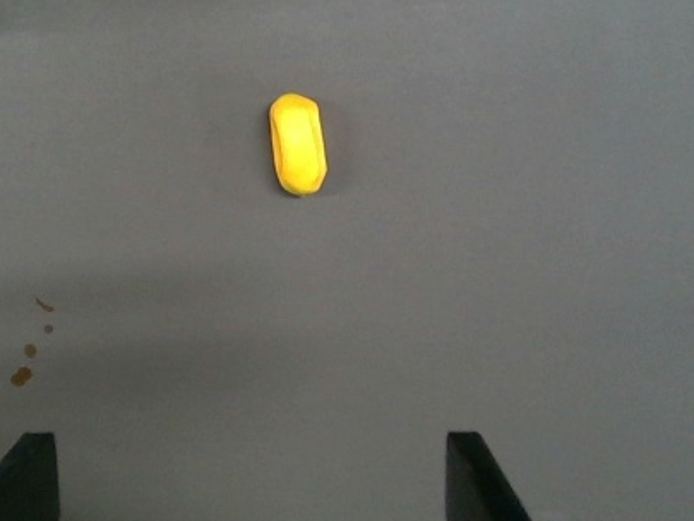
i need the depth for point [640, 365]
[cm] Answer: 64.4cm
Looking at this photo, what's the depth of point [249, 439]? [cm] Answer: 62.0cm
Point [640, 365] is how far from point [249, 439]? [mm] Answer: 369mm
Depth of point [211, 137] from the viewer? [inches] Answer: 21.5in
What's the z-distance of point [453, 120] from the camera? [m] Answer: 0.565m
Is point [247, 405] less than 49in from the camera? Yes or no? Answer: yes
